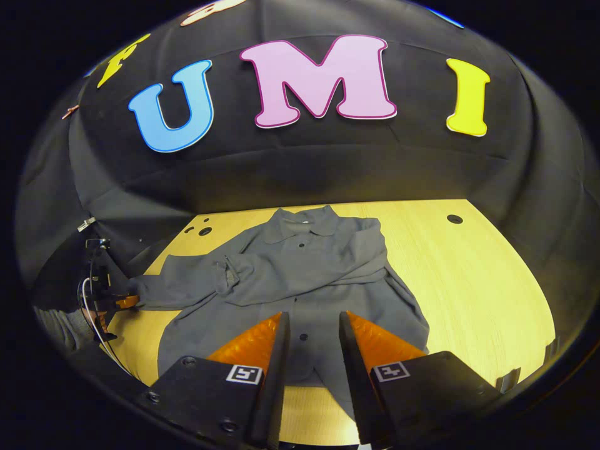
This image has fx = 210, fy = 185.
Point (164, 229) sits 70.7 centimeters from the camera.
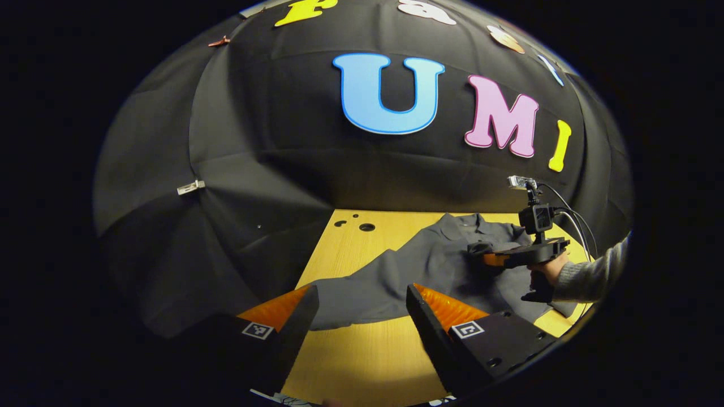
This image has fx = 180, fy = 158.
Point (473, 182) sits 57.7 centimeters from the camera.
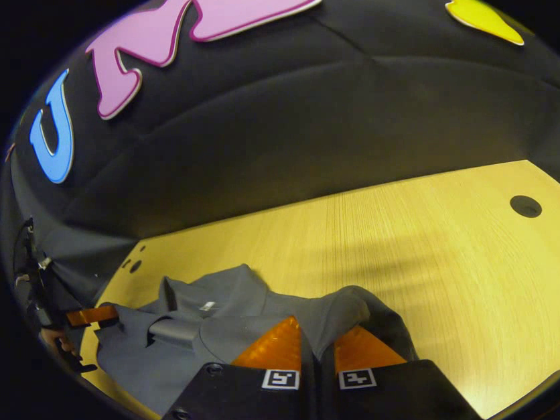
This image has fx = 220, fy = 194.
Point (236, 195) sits 37.1 centimeters from the camera.
